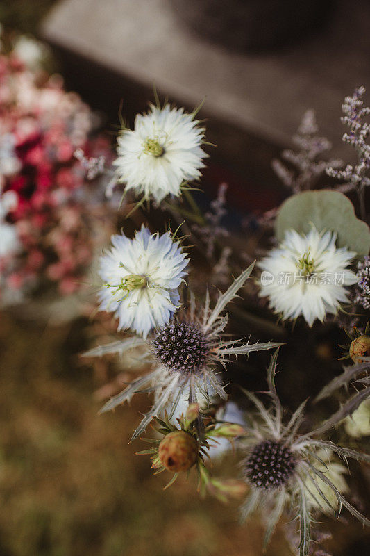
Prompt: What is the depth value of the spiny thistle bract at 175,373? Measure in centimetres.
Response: 23.9 centimetres

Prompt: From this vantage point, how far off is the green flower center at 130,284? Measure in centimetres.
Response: 21.9 centimetres

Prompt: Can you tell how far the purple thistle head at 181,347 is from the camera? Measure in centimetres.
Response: 23.0 centimetres

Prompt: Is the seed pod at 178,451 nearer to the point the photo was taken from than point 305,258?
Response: yes

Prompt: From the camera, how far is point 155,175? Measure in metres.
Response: 0.234 metres

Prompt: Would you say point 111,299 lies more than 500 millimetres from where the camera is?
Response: no

